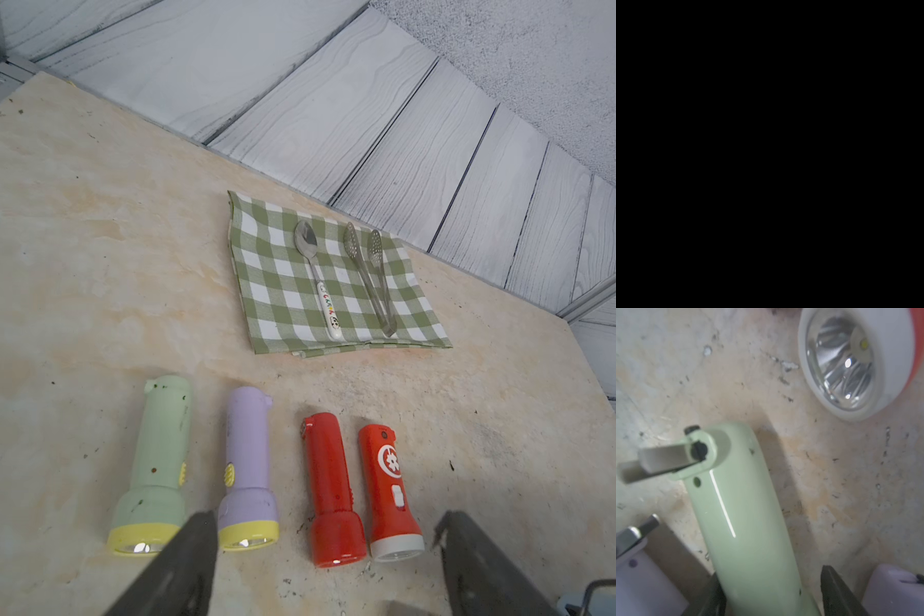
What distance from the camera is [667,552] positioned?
97 mm

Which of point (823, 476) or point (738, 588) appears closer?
point (738, 588)

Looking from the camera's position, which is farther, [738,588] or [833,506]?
[833,506]

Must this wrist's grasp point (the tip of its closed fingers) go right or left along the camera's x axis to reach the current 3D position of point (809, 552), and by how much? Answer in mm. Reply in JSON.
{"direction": "right", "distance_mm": 21}

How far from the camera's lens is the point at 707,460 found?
6.1 centimetres

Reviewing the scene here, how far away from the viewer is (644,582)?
8.0 centimetres

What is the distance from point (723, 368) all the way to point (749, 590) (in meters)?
0.096

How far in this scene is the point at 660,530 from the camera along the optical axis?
0.314 ft

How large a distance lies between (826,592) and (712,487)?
0.237 feet

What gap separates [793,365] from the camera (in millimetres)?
92

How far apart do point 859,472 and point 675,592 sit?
117mm

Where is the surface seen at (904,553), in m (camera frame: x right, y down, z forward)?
(0.088, 0.055, 0.106)

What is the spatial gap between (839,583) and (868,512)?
0.046 metres

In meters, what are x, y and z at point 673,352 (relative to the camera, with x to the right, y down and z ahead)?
(-0.047, -0.049, 0.089)

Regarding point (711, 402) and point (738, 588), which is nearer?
point (738, 588)

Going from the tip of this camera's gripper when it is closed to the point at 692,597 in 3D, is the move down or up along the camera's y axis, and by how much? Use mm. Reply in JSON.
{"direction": "down", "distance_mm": 19}

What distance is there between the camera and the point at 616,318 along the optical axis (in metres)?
0.086

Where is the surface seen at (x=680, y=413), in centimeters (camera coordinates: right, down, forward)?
(-4.5, -2.3, 9.1)

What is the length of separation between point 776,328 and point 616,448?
0.324 ft

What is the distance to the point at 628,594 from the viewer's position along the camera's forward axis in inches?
2.95

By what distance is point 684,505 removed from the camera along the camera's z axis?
0.095 meters

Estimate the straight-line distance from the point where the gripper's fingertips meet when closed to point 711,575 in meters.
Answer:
0.040

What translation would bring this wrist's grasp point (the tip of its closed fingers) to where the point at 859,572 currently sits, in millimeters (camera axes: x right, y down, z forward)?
(54, 10, 13)

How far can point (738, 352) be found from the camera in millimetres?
91

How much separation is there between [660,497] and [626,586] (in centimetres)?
3.8
